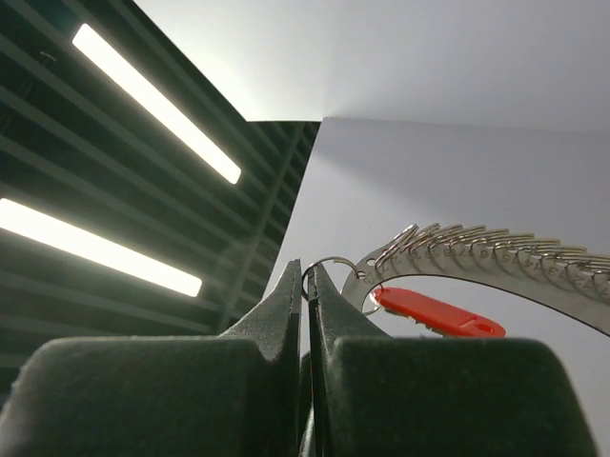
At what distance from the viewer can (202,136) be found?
6.559 ft

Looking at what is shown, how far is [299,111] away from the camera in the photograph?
3.324 feet

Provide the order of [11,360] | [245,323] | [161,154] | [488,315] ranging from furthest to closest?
[161,154] > [11,360] > [488,315] > [245,323]

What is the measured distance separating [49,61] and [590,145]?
5.556ft

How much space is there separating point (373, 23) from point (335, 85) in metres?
0.212

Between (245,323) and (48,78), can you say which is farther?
(48,78)

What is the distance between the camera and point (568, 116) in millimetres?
733

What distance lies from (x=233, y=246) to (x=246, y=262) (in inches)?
6.63

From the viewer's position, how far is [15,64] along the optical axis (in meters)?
1.264

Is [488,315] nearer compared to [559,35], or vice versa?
[559,35]

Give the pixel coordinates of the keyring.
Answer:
(496,252)

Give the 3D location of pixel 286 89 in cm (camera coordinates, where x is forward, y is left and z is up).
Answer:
(92.7, 6.2, 35.9)

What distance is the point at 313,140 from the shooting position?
3.035 meters

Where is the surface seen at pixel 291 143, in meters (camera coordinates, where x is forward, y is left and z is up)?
(2.771, 0.150, 0.668)

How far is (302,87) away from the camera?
89.8 centimetres

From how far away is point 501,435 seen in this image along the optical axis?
0.030 m

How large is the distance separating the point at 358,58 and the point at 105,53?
1229 millimetres

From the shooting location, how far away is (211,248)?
2.281 m
